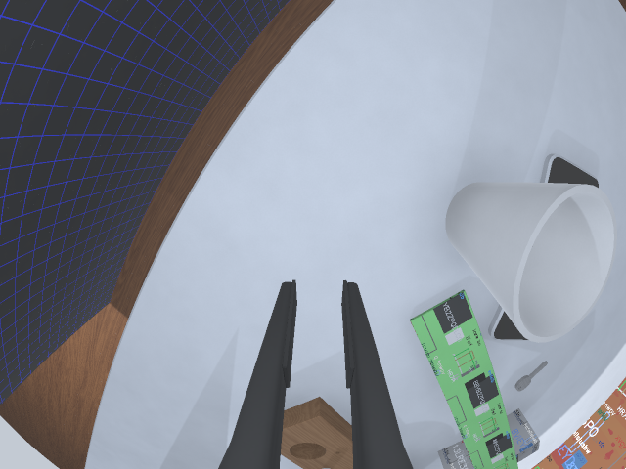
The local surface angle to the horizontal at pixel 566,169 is 0°.
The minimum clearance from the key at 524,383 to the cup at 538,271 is 6.5 in.
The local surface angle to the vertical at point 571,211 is 7°.
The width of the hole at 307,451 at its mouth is 1.3 in.
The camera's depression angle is 74°.
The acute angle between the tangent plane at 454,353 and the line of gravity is 76°.
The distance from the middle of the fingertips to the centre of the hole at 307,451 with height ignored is 7.7 in.
